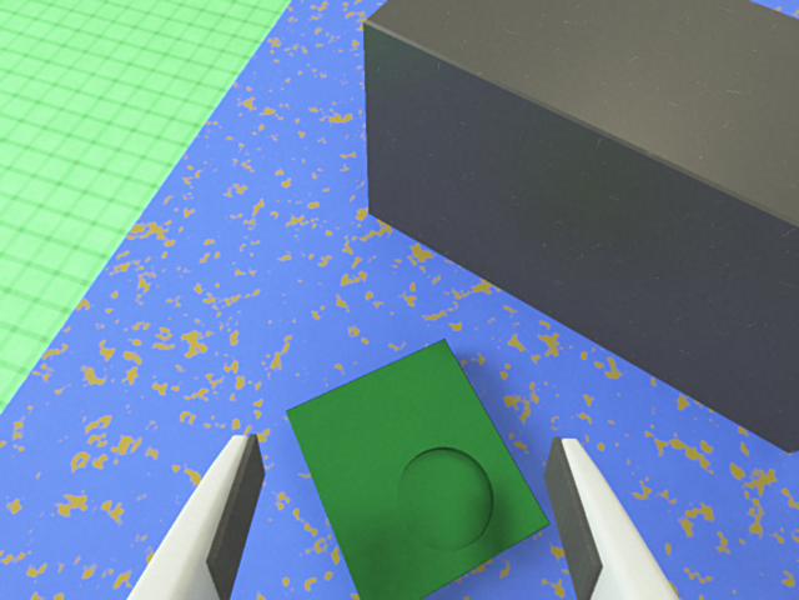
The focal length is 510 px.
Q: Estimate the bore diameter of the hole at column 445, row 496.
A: 3.2 centimetres
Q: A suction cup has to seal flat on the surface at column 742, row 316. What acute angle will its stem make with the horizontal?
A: 0 deg
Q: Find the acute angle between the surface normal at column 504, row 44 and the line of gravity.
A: 0 deg
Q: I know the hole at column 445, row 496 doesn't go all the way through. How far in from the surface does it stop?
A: 0.5 centimetres
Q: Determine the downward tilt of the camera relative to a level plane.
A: 63 deg
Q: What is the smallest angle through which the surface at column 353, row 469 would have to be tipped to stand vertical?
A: 90 deg
